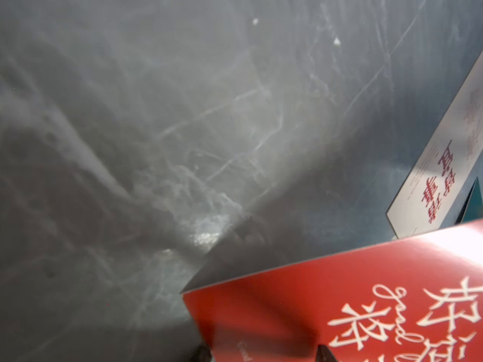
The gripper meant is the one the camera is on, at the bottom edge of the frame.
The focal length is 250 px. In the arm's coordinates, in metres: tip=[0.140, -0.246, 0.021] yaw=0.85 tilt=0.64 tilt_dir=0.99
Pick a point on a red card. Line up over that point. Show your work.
Red card: at (450, 303)
Where the gripper would land: (264, 359)
Offset right in the picture ~ 0.061 m
Offset up in the picture ~ 0.019 m
Picture right, in the arm's axes = (cos(yaw), sin(yaw)) = (cos(0.85), sin(0.85)) = (0.660, 0.751)
Picture up, in the arm's axes = (-sin(yaw), cos(yaw)) = (-0.751, 0.660)
Move = offset right * picture right + offset up * picture up = 0.061 * (0.660, 0.751) + 0.019 * (-0.751, 0.660) = (0.026, 0.058) m
Goal = tip + move = (0.140, -0.246) + (0.026, 0.058) = (0.166, -0.188) m
Length of the move = sqrt(0.026**2 + 0.058**2) = 0.064 m
Lined up to begin with (within 0.02 m)? 0.064 >= 0.02, so no
